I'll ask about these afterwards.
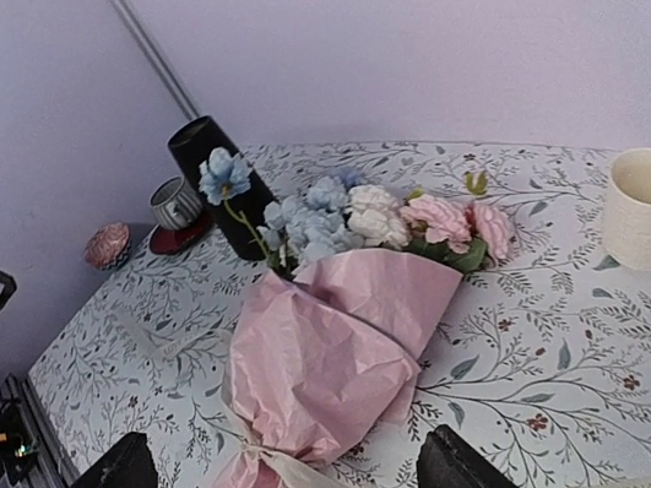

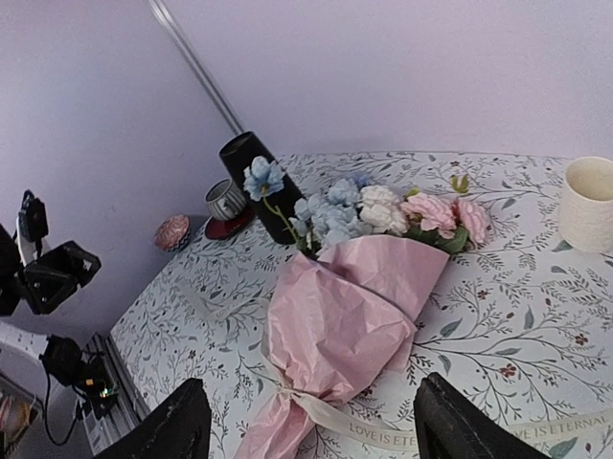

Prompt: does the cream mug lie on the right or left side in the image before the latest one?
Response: right

